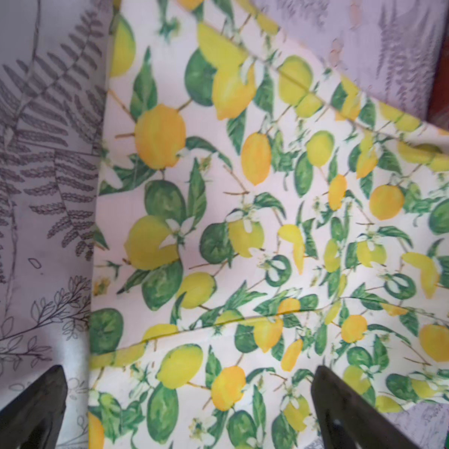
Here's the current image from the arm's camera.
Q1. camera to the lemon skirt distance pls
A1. 16.4 cm.

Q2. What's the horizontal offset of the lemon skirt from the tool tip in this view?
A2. Right: 8.1 cm.

